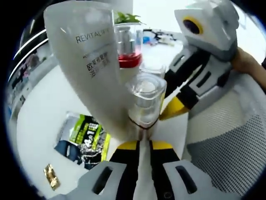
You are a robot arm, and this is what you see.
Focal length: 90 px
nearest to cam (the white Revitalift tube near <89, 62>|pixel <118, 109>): The white Revitalift tube near <89, 62>
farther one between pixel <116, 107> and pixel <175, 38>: Pixel <175, 38>
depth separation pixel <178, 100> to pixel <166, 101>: 108 mm
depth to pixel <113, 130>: 93 mm
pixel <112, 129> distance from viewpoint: 90 mm
